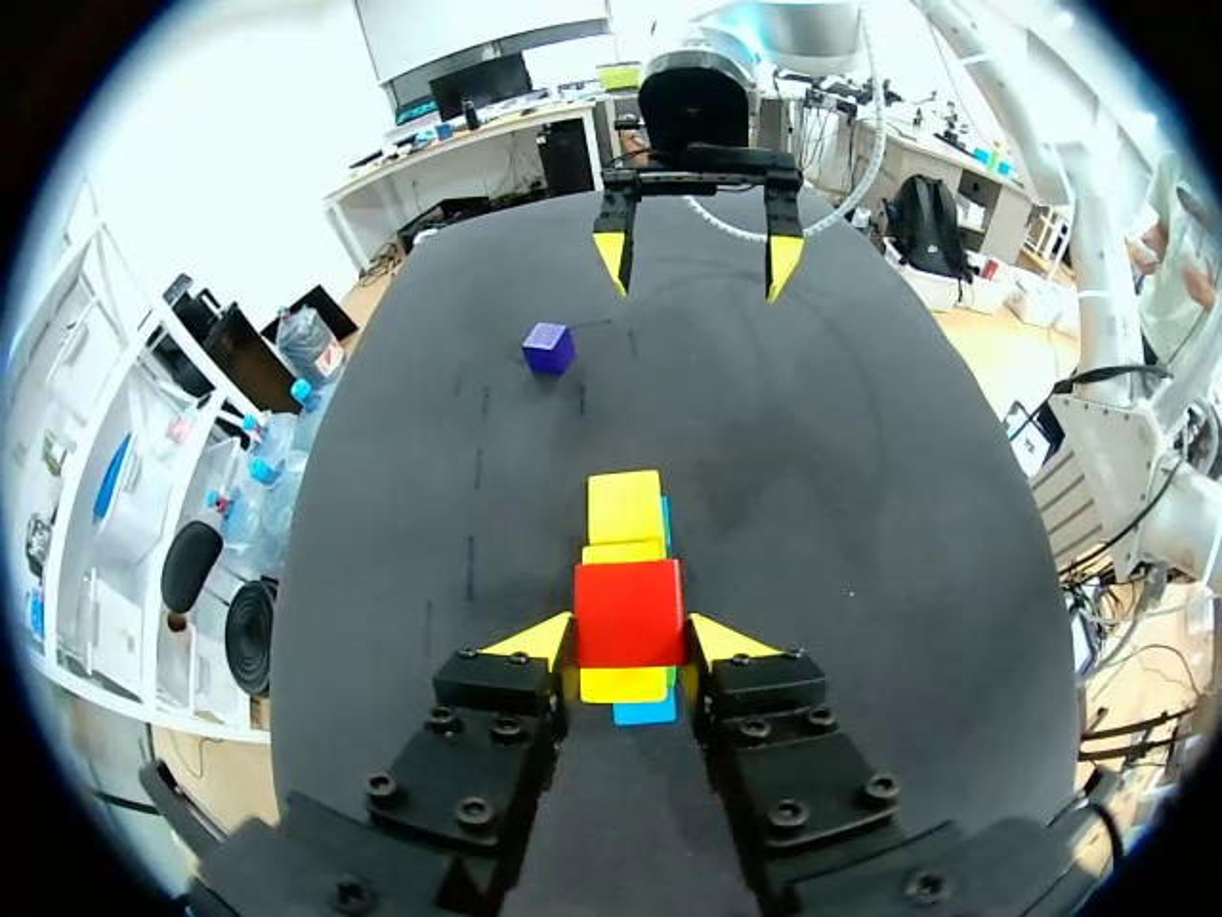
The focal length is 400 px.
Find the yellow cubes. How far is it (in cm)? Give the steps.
Pixel: (625, 505)
Edges: (589, 508), (661, 508)
Span in pixels = 661 - 589 = 72 px
True span: about 3.0 cm
Depth = focal length * true span / span in pixels = 400 * 3.0 / 72 = 16.7 cm
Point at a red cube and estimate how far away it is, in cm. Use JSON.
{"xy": [631, 612], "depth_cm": 10.7}
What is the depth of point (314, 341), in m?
1.375
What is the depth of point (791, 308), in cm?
34.8
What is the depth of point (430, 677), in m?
0.215
